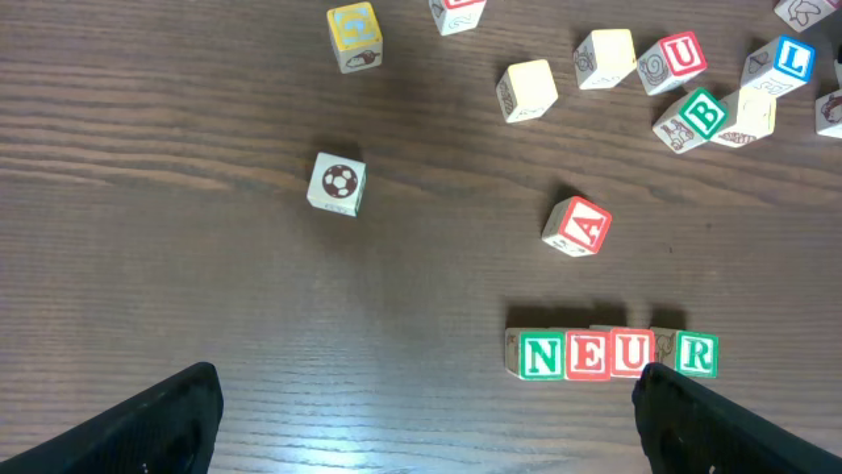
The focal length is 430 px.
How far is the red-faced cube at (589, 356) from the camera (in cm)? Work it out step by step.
Actual span ≈ 3.0 cm
Edges: (589, 331), (589, 379)
Span in the image = 379 - 331 = 48 px
Depth = focal length · actual span / span in the image = 430 · 3.0 / 48 = 26.9 cm
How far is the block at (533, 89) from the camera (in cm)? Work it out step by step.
Actual span ≈ 4.0 cm
Edges: (498, 97), (554, 85)
Span in the image = √((554 - 498)² + (97 - 85)²) = 57 px
Depth = focal length · actual span / span in the image = 430 · 4.0 / 57 = 30.2 cm
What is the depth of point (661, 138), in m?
0.328
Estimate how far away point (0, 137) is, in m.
0.273
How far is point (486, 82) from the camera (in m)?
0.317
